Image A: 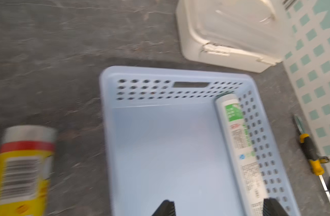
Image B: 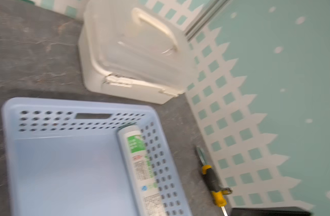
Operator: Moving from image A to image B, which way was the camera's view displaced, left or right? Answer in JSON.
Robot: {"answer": "right"}
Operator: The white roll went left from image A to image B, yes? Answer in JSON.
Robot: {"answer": "yes"}
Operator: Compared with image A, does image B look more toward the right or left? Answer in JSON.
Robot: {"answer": "right"}
